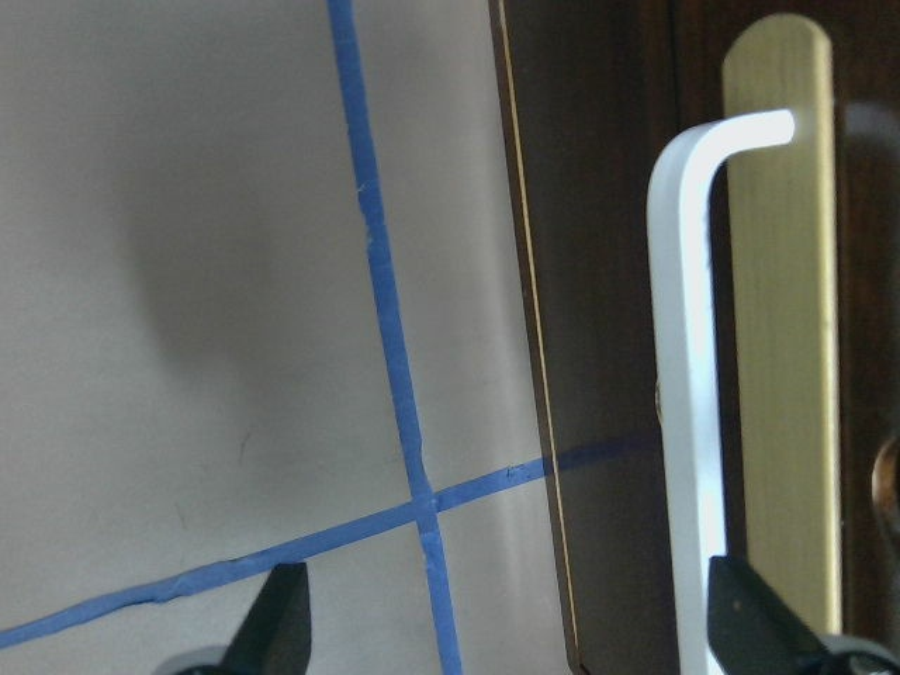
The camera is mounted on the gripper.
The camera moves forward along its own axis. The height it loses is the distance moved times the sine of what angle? 68 degrees
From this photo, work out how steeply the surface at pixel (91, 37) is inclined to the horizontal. 0 degrees
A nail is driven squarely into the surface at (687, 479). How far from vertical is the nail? 83 degrees
